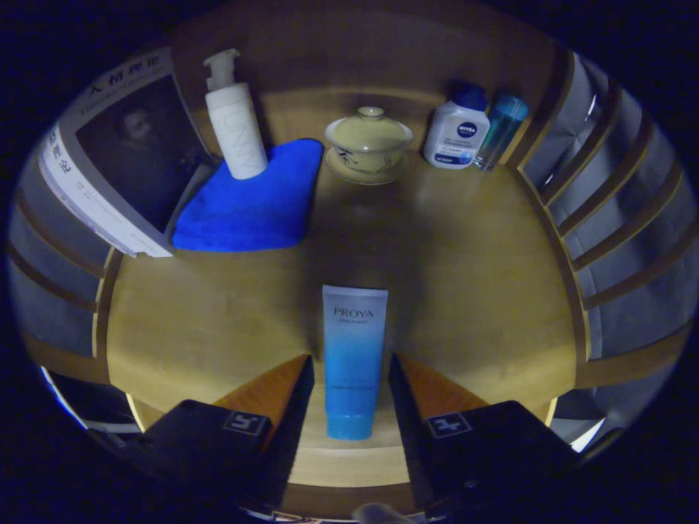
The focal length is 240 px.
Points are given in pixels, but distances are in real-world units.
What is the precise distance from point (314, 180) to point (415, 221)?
0.367 ft

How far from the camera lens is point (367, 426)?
110 millimetres

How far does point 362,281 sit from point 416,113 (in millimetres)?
218

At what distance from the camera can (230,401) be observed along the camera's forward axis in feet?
0.251

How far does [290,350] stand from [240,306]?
0.187ft

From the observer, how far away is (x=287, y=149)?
0.237m

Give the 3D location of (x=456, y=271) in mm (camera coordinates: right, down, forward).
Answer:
(90, 9, 183)

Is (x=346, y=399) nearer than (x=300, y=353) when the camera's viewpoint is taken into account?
Yes

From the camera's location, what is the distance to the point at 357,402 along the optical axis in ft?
0.367

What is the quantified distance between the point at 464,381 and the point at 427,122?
0.297 metres

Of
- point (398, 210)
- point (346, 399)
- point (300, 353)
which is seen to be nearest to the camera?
point (346, 399)

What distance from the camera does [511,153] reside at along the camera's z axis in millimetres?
236

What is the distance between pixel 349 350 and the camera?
116 mm

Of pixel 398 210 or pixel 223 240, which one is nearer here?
pixel 223 240

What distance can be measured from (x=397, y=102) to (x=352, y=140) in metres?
0.089

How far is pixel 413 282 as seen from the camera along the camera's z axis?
0.587ft

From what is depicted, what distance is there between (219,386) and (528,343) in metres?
0.262

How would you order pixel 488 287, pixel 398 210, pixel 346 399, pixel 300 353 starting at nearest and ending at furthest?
pixel 346 399 → pixel 300 353 → pixel 488 287 → pixel 398 210

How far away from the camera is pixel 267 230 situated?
18.9cm

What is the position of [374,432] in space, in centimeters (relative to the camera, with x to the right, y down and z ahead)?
(1.6, 14.0, 12.3)

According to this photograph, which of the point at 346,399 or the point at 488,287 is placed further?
the point at 488,287

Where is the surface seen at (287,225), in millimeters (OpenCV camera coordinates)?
(-52, -35, 192)

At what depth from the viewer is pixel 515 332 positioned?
0.153 m
